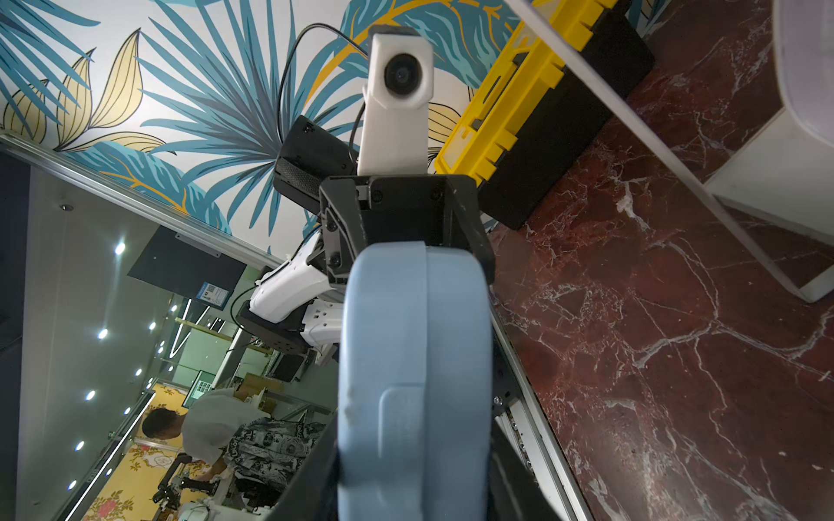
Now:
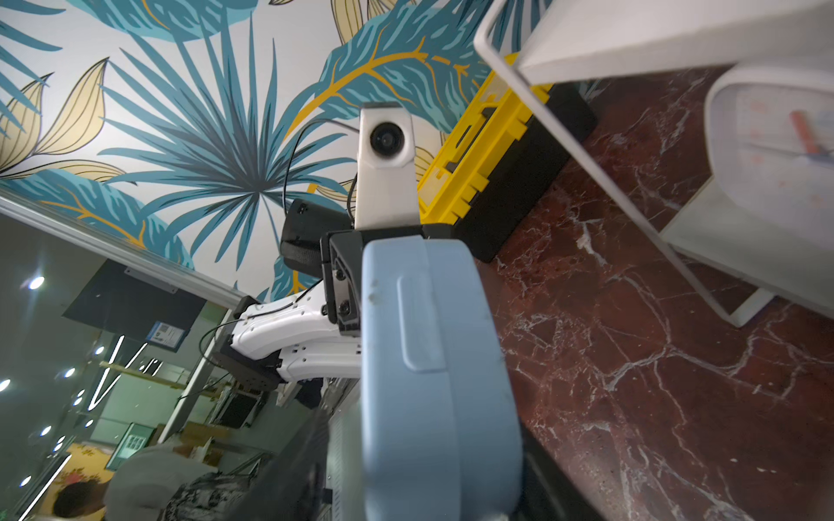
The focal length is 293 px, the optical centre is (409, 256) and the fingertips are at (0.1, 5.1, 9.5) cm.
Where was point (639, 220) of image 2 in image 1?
[687, 178]
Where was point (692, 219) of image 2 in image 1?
[746, 164]
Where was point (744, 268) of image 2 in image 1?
[813, 223]
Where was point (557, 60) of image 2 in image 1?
out of view
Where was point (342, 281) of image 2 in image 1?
[332, 232]
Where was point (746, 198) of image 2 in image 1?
[820, 128]
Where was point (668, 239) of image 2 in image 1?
[714, 189]
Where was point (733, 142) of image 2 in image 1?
[816, 48]
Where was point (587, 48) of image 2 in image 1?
out of view
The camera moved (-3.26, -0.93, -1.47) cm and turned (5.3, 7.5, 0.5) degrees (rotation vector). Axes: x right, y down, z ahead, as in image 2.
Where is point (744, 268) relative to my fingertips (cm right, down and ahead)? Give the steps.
In image 1: (813, 223)
Lens distortion: small
Corrected for the turn = (813, 223) rotated by (-5.3, -7.5, -0.5) degrees = (716, 250)
Parallax in x = 716 − 744 = -28 px
Pixels from centre = 716 − 409 = 307 px
Depth = (focal length × move right − pixels from centre × move ahead) ÷ parallax = (293 × (-3.26) − 307 × (-1.47)) ÷ (-28) = (-955.18 − (-451.29)) ÷ (-28) = -503.89 ÷ (-28) = 18.0 cm
Right of the camera = (x − centre x) × depth ÷ focal length = (744 − 409) × 18.0 ÷ 293 = 20.6 cm
Down from the camera = (y − centre y) × depth ÷ focal length = (268 − 256) × 18.0 ÷ 293 = 0.7 cm
Offset = (right, down, depth) − fingertips = (20.6, 0.7, 18.0) − (0.1, 5.1, 9.5) = (20.5, -4.4, 8.5) cm
Between the fingers? no
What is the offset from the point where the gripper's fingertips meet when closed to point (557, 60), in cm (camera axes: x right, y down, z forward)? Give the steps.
In image 1: out of view, so can't triangulate
Depth ≈ 12.0 cm
Right of the camera ≈ 6.1 cm
Down from the camera ≈ -7.5 cm
Offset = (right, down, depth) − fingertips = (6.1, -7.5, 12.0) − (0.1, 5.1, 9.5) = (6.0, -12.6, 2.5) cm
Between the fingers? no
